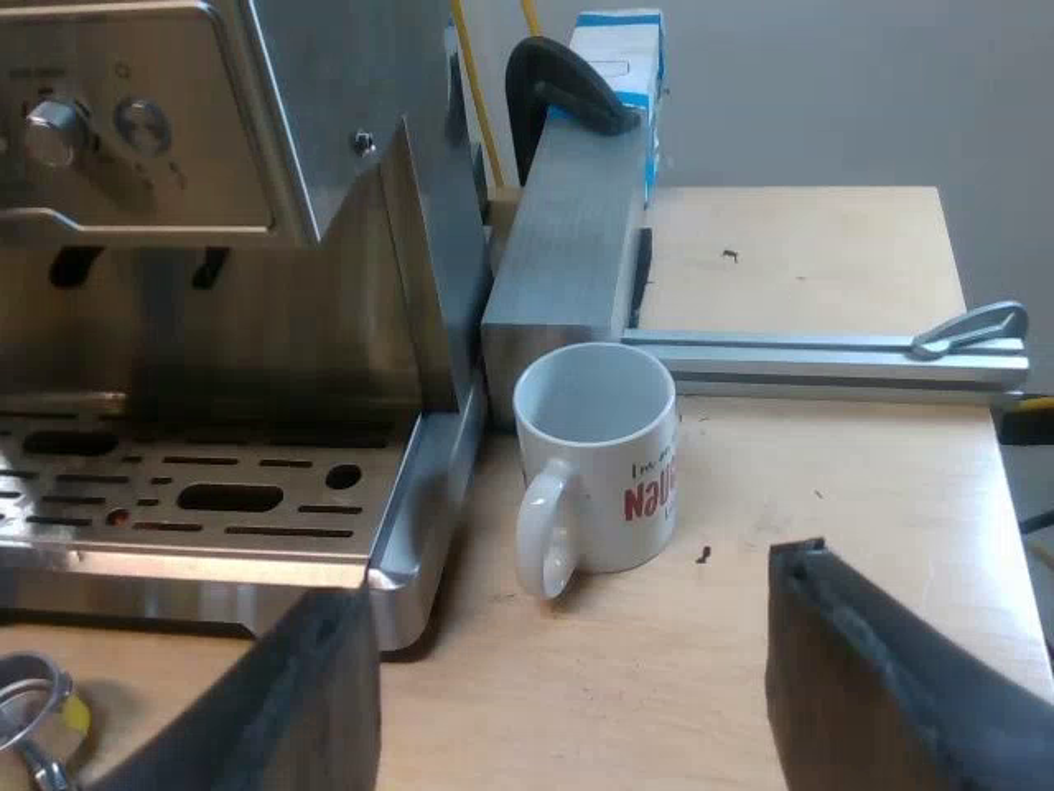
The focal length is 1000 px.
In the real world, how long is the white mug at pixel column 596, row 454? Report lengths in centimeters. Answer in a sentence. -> The longest measurement of the white mug at pixel column 596, row 454 is around 12.0cm.
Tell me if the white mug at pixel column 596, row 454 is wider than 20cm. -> no
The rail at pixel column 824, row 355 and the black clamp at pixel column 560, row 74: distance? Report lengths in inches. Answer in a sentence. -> A straight line from the rail at pixel column 824, row 355 to the black clamp at pixel column 560, row 74 would be 12.5in long.
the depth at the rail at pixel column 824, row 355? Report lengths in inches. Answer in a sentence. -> The rail at pixel column 824, row 355 sits 24.1in from the camera.
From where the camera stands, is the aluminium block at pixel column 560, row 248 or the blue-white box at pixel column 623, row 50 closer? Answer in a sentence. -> Measured from the camera, the closer of the aluminium block at pixel column 560, row 248 and the blue-white box at pixel column 623, row 50 is the aluminium block.
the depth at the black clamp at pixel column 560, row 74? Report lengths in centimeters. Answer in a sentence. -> The camera is separated from the black clamp at pixel column 560, row 74 by 77.2cm.
